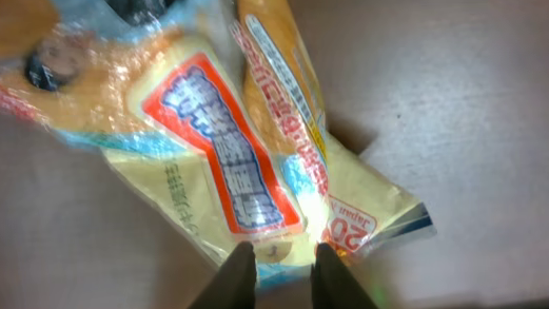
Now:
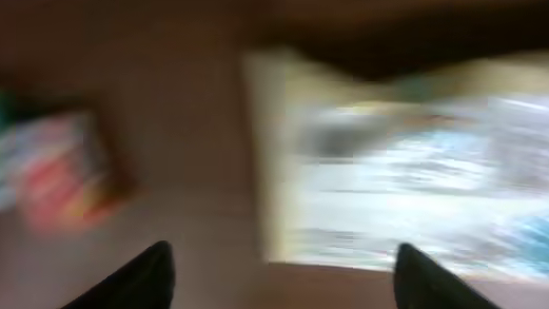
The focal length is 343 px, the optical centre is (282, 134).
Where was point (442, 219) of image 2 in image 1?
out of view
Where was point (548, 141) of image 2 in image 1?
out of view
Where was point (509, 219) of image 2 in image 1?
out of view
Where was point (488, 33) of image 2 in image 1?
out of view
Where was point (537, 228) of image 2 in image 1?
out of view
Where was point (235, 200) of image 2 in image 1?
out of view
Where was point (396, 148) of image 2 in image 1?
out of view
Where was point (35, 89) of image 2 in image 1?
out of view
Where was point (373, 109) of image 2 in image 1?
out of view
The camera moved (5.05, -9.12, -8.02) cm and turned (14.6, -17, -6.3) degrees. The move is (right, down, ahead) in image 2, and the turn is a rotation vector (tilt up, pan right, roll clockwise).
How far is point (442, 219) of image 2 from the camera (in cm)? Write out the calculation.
Same point in image 1: out of view, so can't triangulate
Depth ≈ 20.4 cm
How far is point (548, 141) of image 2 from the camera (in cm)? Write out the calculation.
Same point in image 1: out of view, so can't triangulate
Depth ≈ 17.8 cm
